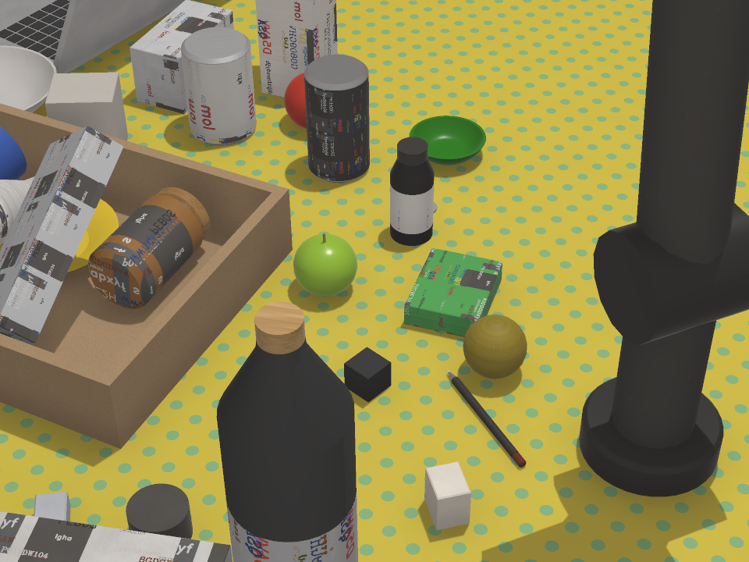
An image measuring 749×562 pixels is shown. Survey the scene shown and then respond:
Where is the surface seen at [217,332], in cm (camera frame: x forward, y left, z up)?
(127.3, 14.5, -4.7)

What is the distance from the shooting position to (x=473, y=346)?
120.2 cm

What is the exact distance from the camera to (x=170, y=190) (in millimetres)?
1336

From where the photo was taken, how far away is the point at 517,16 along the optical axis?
1.73 meters

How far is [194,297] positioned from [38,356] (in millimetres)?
146

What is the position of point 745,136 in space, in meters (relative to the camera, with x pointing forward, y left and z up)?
(1.519, -0.410, 0.159)

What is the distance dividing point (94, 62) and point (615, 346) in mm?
750

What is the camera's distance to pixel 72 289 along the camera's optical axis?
4.344 feet

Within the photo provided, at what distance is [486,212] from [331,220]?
15.9 centimetres

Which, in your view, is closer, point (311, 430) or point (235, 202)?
point (311, 430)

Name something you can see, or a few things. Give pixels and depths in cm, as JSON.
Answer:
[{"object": "can", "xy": [219, 85], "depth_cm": 146.0}, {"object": "ball", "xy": [495, 346], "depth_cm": 119.3}]

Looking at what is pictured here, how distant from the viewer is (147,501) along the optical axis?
1.08m

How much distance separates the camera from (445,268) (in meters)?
1.31

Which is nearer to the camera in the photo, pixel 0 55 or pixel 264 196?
pixel 264 196

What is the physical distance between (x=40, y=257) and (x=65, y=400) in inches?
5.05

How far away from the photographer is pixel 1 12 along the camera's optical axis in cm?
172.1

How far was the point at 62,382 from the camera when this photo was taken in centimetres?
114.9

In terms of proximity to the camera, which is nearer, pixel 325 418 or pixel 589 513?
pixel 325 418
